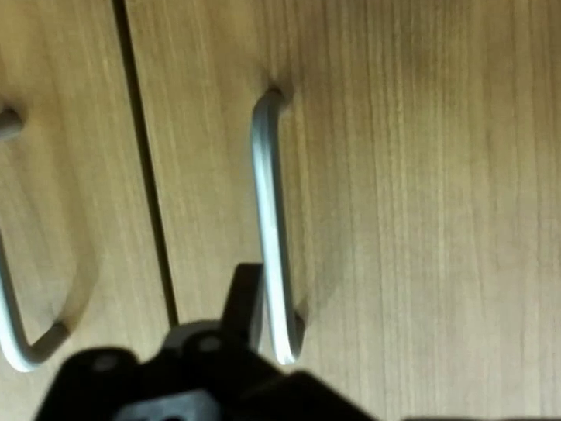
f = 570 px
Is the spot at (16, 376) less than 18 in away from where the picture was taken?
yes
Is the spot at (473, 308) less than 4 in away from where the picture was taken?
no
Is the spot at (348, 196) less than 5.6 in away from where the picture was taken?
no
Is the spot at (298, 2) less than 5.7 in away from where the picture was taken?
no
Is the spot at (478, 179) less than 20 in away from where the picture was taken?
yes
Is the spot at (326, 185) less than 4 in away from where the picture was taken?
no
